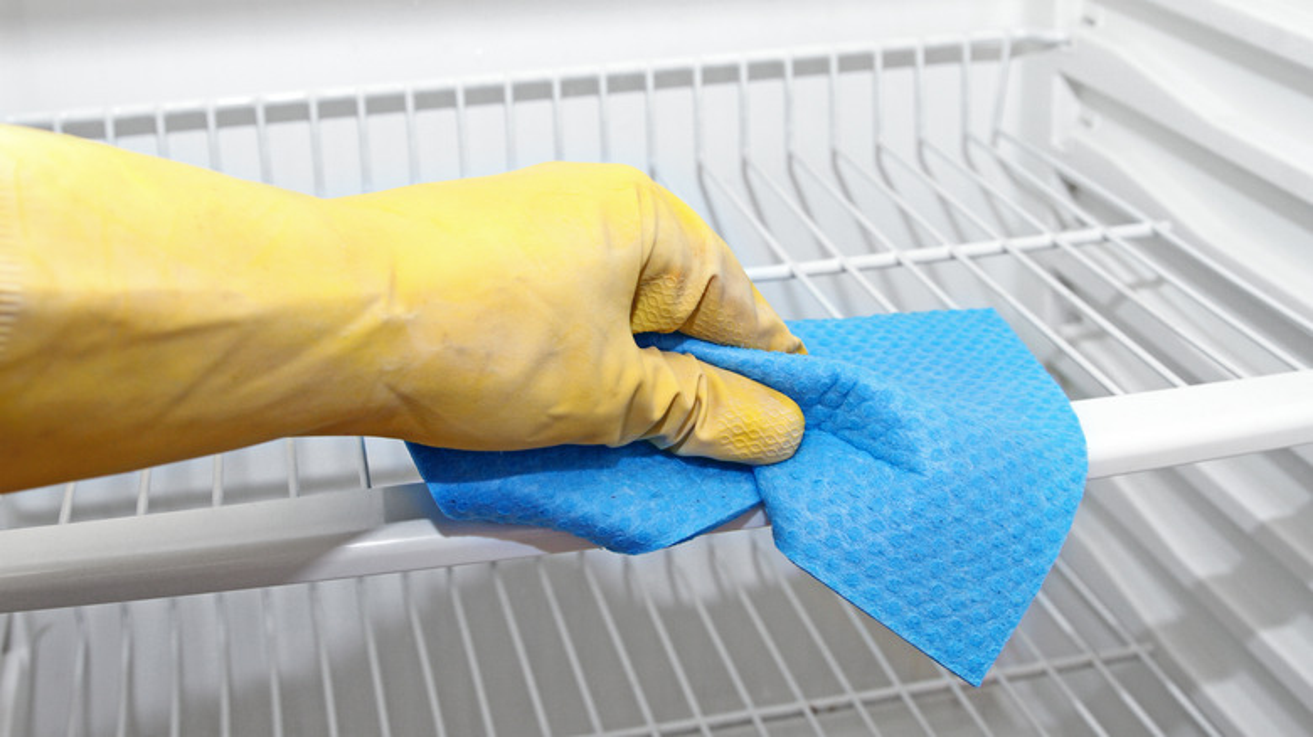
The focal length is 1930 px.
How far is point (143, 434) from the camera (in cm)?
63.9
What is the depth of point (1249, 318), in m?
1.040
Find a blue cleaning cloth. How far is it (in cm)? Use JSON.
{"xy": [861, 477], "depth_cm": 76.2}
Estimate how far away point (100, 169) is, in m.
0.625
